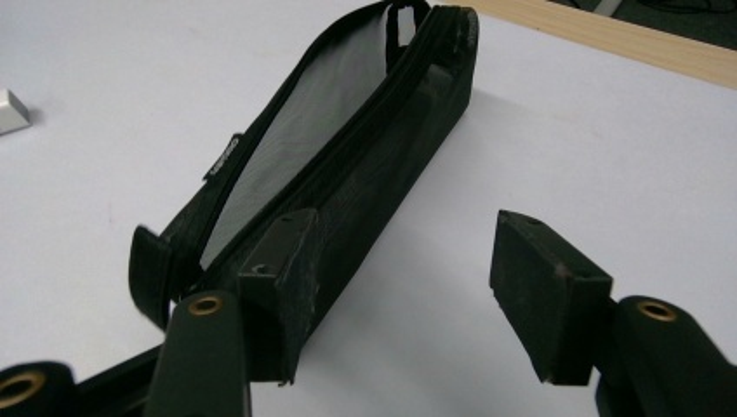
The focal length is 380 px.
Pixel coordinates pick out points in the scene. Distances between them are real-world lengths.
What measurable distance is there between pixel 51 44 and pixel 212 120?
188mm

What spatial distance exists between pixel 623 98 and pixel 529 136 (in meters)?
0.081

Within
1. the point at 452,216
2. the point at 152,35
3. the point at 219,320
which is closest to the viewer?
the point at 219,320

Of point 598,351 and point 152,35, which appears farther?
point 152,35

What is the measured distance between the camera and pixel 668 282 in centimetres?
18.5

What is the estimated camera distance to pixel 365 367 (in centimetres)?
16.8

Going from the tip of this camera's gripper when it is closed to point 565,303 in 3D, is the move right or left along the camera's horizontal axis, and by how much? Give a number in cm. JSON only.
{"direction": "right", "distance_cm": 2.7}

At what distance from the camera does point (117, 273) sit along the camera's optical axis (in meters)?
0.196

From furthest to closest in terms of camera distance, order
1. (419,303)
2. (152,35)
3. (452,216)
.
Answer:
(152,35), (452,216), (419,303)

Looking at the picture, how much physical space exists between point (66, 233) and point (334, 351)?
0.167m

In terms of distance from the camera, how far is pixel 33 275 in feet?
0.644

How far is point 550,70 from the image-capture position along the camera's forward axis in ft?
0.922

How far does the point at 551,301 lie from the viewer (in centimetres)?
7.2

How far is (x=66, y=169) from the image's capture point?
23.7 cm

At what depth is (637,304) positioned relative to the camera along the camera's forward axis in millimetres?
66

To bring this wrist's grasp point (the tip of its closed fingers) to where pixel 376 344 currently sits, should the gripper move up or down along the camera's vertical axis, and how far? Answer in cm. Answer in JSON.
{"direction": "down", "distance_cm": 5.6}

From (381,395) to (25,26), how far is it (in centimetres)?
42.8

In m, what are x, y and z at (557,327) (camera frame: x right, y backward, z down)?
(0.035, -0.070, 0.022)

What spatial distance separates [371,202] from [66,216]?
180mm

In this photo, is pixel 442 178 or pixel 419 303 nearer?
pixel 419 303

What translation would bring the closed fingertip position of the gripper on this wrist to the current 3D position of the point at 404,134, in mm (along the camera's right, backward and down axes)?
(9, -71, -42)

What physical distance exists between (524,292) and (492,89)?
0.729ft

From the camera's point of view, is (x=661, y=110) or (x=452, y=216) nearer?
(x=452, y=216)

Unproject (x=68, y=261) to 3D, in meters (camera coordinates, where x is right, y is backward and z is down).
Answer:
(-0.160, -0.201, 0.029)

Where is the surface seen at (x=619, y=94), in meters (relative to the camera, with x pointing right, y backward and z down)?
(0.177, -0.264, -0.080)

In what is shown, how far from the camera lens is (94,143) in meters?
0.249

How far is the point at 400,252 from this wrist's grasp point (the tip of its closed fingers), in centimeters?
8.9
